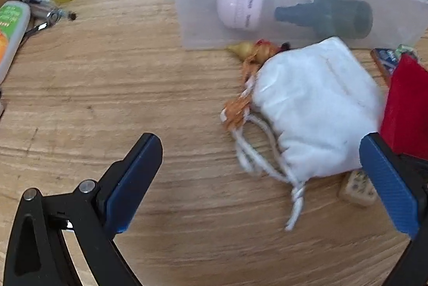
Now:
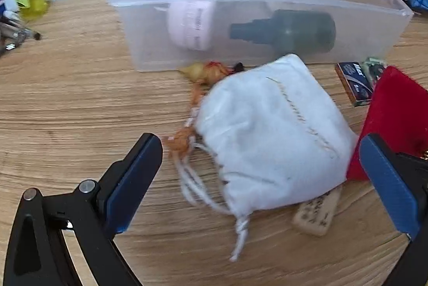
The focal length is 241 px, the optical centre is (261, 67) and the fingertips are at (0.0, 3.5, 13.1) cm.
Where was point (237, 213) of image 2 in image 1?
[294, 180]
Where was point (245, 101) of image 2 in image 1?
[299, 73]
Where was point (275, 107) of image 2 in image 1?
[326, 81]
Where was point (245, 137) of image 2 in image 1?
[302, 106]
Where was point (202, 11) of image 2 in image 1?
out of view
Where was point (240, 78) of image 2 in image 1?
[291, 54]
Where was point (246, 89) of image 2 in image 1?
[298, 63]
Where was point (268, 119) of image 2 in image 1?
[322, 90]
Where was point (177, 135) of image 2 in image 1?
[232, 106]
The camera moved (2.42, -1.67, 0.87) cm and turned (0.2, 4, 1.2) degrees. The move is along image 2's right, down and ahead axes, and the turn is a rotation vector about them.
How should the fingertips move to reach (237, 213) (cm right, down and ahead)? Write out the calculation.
In image 1: (294, 180)
Lens distortion: too large to triangulate
Depth by eye ≈ 11.1 cm
Right of the camera ≈ -1.3 cm
Down from the camera ≈ 7.8 cm
From the fingertips = (right, down, depth) − fingertips = (-1.3, 7.8, 11.1) − (0.0, 3.5, 13.1) = (-1.3, 4.3, -2.0) cm
Between the fingers? no
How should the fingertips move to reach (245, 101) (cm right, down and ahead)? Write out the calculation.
In image 1: (299, 73)
Lens distortion: small
Without the rotation = (299, 73) rotated by (-0.2, -4, -1.2) degrees = (282, 73)
Shift in x = 282 − 245 = 37 px
Pixels from centre = 282 − 261 = 21 px
Depth = (focal length × move right − pixels from centre × move ahead) ÷ shift = (241 × 2.42 − 21 × 0.87) ÷ 37 = (583.22 − 18.27) ÷ 37 = 564.95 ÷ 37 = 15.3 cm
Right of the camera = (x − centre x) × depth ÷ focal length = (245 − 261) × 15.3 ÷ 241 = -1.0 cm
Down from the camera = (y − centre y) × depth ÷ focal length = (101 − 67) × 15.3 ÷ 241 = 2.2 cm
From the fingertips = (right, down, depth) − fingertips = (-1.0, 2.2, 15.3) − (0.0, 3.5, 13.1) = (-1.0, -1.3, 2.2) cm
Between the fingers? no
